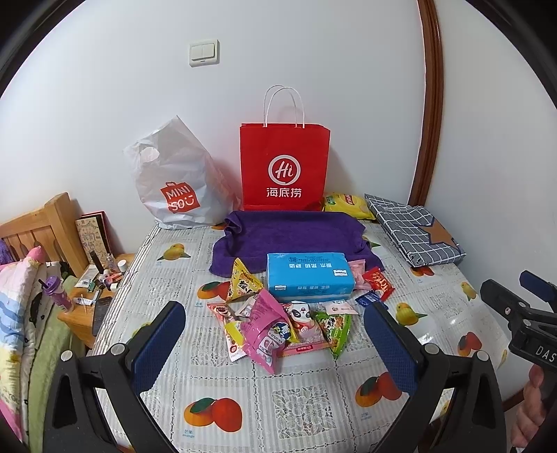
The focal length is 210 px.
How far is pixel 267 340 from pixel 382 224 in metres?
0.490

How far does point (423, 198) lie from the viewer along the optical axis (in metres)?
0.711

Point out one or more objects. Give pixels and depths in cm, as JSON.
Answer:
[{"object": "table", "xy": [313, 418], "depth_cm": 21.3}, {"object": "yellow triangular packet", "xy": [242, 284], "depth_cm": 35.6}, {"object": "purple towel", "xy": [292, 237], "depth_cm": 55.6}, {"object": "pink packet", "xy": [263, 335], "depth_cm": 26.9}, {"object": "green packet", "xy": [334, 328], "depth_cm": 29.2}, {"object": "blue tissue pack", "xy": [310, 275], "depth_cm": 36.5}]

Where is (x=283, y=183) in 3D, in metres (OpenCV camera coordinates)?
(0.024, -0.157, 0.564)

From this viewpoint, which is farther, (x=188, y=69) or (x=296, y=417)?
(x=188, y=69)

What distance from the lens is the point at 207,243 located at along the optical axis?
529 millimetres

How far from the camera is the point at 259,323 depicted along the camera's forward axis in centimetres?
27.8

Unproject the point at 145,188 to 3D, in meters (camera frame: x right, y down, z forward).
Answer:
(-0.350, -0.144, 0.489)

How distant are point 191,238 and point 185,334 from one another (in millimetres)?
288

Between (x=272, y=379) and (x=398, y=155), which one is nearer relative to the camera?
(x=272, y=379)

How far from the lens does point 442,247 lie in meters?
0.493

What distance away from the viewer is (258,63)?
18.19 inches

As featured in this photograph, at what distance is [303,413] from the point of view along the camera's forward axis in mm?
221

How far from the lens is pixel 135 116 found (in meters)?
0.489

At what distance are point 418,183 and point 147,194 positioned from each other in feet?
3.126

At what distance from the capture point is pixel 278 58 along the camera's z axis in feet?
1.498

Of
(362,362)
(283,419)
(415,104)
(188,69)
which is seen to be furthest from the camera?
(415,104)

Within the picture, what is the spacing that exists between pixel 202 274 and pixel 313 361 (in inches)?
11.26
